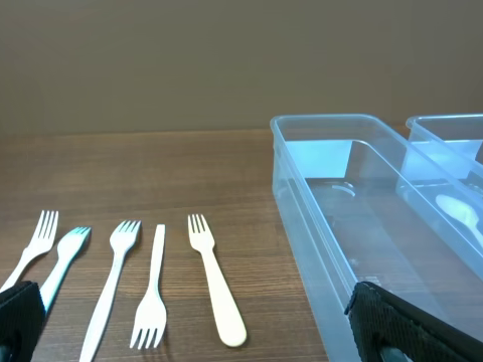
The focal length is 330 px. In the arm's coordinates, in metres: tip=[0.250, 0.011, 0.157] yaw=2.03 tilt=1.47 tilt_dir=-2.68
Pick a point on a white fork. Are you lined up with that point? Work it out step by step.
White fork: pixel (150, 322)
Spot straight below the gripper: below the image
Gap right in the image ≈ -0.045 m
Gap up in the image ≈ 0.108 m
Image right, in the arm's axes = (cos(yaw), sin(yaw)) = (cos(2.03), sin(2.03)) = (-0.443, 0.896)
Image up, in the arm's axes = (-sin(yaw), cos(yaw)) = (-0.896, -0.443)
Move = gap right · image right + gap up · image up = -0.045 · (-0.443, 0.896) + 0.108 · (-0.896, -0.443) = (-0.077, -0.088) m
Target = tip + move = (0.250, 0.011) + (-0.077, -0.088) = (0.173, -0.077) m
Length of the move = √((-0.077)² + (-0.088)²) = 0.117 m
Lined up (within 0.02 m)? 0.117 ≥ 0.02, so no
